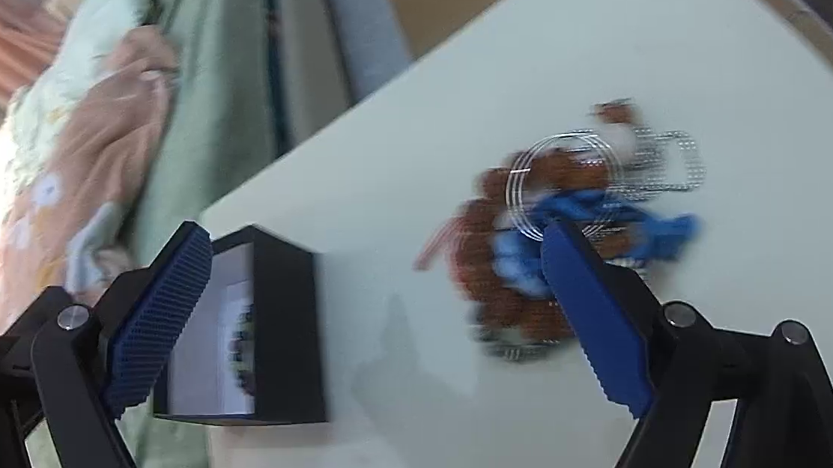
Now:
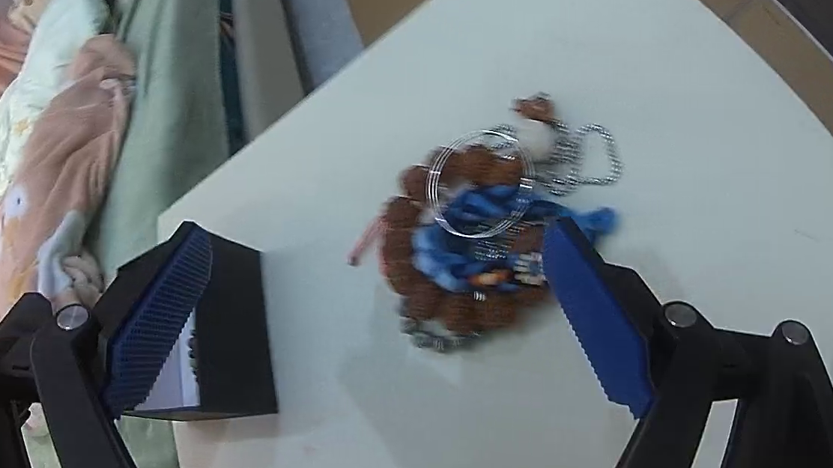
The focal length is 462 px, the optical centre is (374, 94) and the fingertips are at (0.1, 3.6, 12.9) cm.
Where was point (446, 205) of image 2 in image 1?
[529, 209]
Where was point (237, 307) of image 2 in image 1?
[287, 309]
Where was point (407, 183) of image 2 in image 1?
[486, 185]
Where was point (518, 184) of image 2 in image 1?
[604, 189]
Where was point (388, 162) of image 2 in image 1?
[459, 164]
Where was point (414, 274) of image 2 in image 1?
[495, 280]
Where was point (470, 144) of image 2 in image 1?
[552, 148]
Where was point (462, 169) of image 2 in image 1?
[544, 172]
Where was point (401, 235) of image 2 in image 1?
[478, 239]
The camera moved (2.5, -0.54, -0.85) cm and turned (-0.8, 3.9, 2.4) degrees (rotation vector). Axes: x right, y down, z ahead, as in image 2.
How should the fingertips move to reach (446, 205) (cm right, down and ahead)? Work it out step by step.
In image 1: (529, 209)
Lens distortion: too large to triangulate
Depth ≈ 21.1 cm
Right of the camera ≈ 3.4 cm
Down from the camera ≈ 5.2 cm
From the fingertips = (right, down, depth) - fingertips = (3.4, 5.2, 21.1) - (0.1, 3.6, 12.9) = (3.3, 1.6, 8.2) cm
Between the fingers? no
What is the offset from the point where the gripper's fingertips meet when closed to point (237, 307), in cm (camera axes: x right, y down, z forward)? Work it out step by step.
In image 1: (287, 309)
Lens distortion: too large to triangulate
Depth ≈ 25.6 cm
Right of the camera ≈ -8.5 cm
Down from the camera ≈ 13.2 cm
From the fingertips = (right, down, depth) - fingertips = (-8.5, 13.2, 25.6) - (0.1, 3.6, 12.9) = (-8.6, 9.6, 12.7) cm
Between the fingers? no
